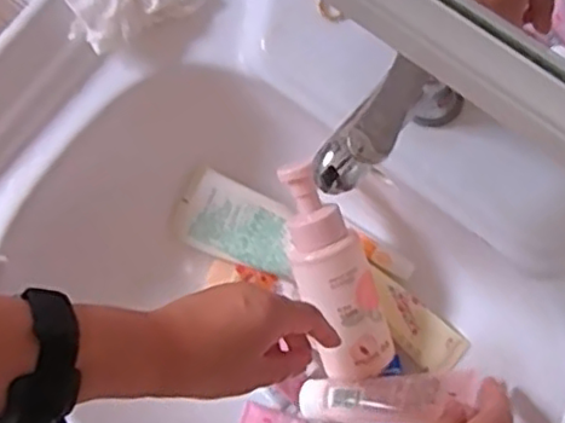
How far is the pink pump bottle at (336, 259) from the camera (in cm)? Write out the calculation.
Edges: (297, 163), (367, 379)
Actual span: about 18.7 cm
Span in pixels = sqrt((367 - 297)^2 + (379 - 163)^2) = 227 px
Focal length: about 720 px
Depth = focal length * actual span / span in pixels = 720 * 18.7 / 227 = 59.3 cm
